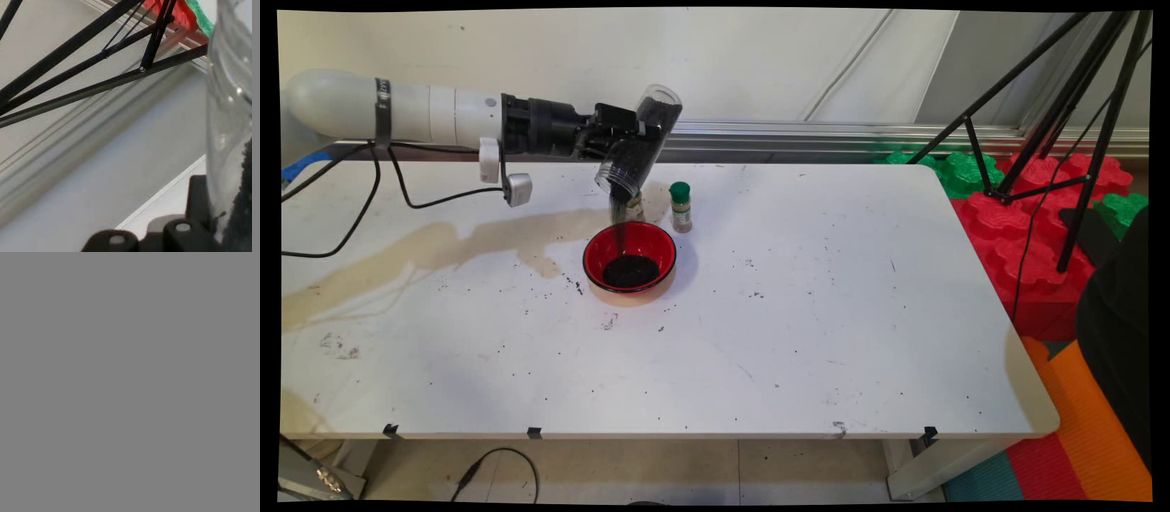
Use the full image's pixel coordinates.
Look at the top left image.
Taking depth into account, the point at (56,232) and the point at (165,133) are 27 cm apart.
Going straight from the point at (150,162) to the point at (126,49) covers 40 cm.
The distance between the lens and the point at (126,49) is 134 cm.
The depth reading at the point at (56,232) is 103 cm.
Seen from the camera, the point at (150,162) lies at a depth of 103 cm.
